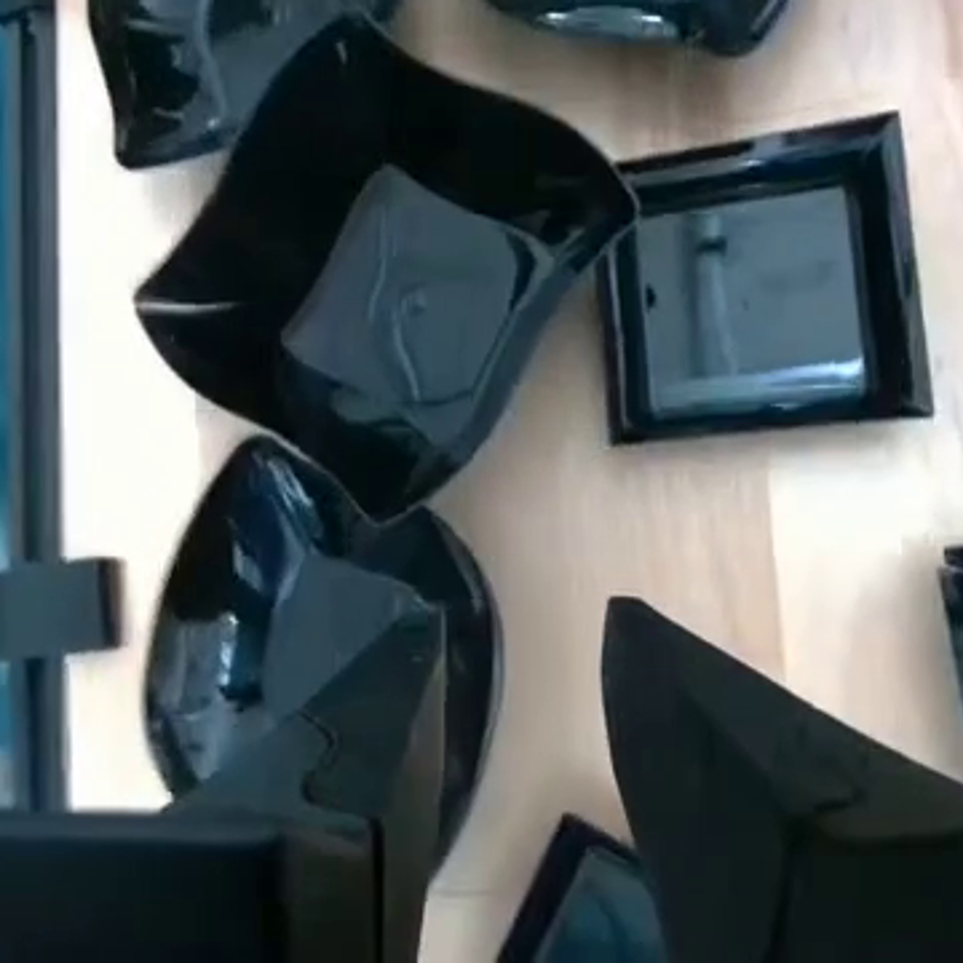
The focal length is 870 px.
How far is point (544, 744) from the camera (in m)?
0.20
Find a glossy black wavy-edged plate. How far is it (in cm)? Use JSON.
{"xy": [295, 579], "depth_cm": 21.1}
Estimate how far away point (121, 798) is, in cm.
22.8
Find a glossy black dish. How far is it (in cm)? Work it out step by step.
Position in the image: (758, 279)
Edge pixels: (603, 292), (912, 265)
Size in pixels = √((912 - 603)² + (292 - 265)²) = 310 px
Actual size ≈ 6.4 cm
Depth = focal length × actual size / size in pixels = 870 × 6.4 / 310 = 18.0 cm
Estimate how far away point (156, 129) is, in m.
0.23
